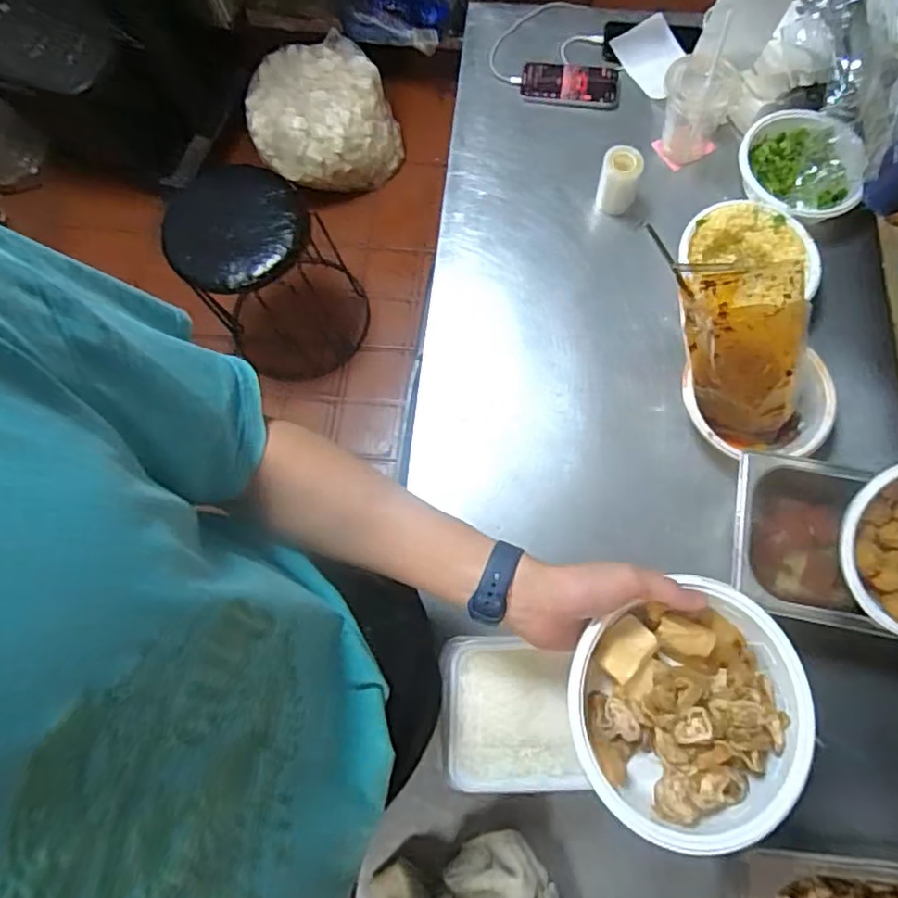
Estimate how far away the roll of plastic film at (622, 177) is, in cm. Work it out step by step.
Edges: (628, 146), (611, 217)
Physical size parallel to the image plane ≈ 9.6 cm
Size in pixels = √((628 - 611)² + (217 - 146)²) = 73 px
Focal length ≈ 620 px
Distance = focal length × physical size / size in pixels = 620 × 9.6 / 73 = 81.5 cm
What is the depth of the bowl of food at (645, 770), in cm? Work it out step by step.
Edges: (691, 574), (691, 856)
Physical size parallel to the image plane ≈ 20.8 cm
Size in pixels = 856 - 574 = 282 px
Distance = focal length × physical size / size in pixels = 620 × 20.8 / 282 = 45.7 cm
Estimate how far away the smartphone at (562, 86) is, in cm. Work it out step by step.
Edges: (519, 83), (619, 89)
Physical size parallel to the image plane ≈ 15.0 cm
Size in pixels = √((619 - 519)² + (89 - 83)²) = 100 px
Distance = focal length × physical size / size in pixels = 620 × 15.0 / 100 = 93.0 cm
